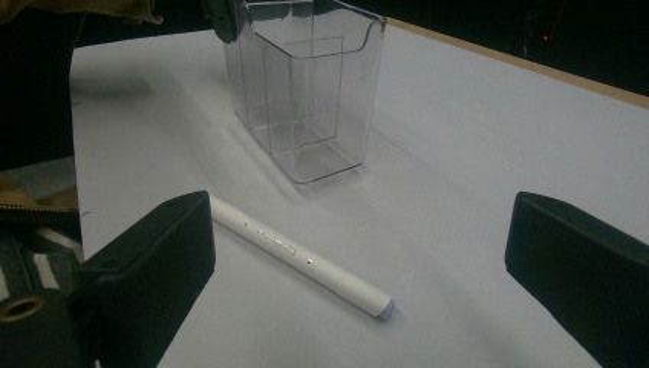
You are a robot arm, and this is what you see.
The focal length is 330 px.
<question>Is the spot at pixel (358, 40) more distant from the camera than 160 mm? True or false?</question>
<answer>true</answer>
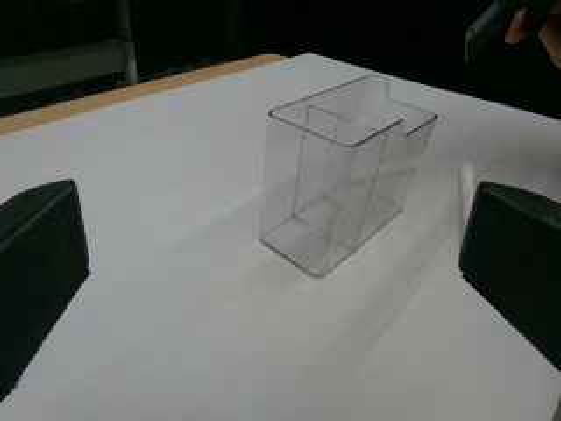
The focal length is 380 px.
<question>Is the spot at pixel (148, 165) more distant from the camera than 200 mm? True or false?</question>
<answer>true</answer>
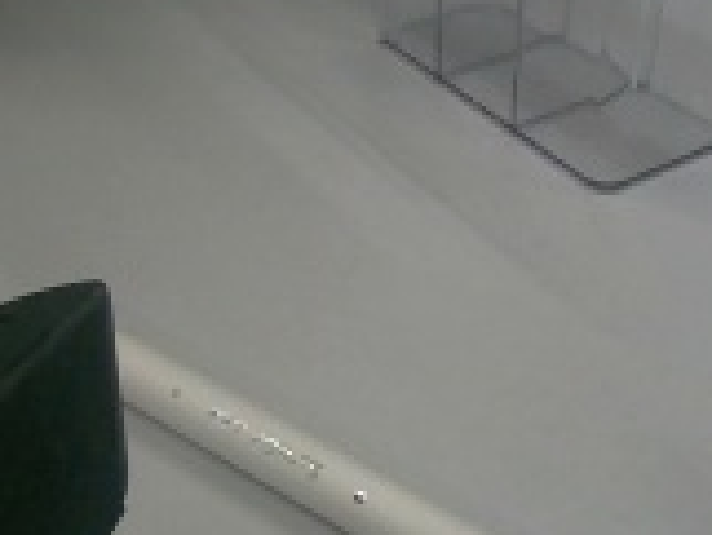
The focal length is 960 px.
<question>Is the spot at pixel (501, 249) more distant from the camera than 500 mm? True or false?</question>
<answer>false</answer>
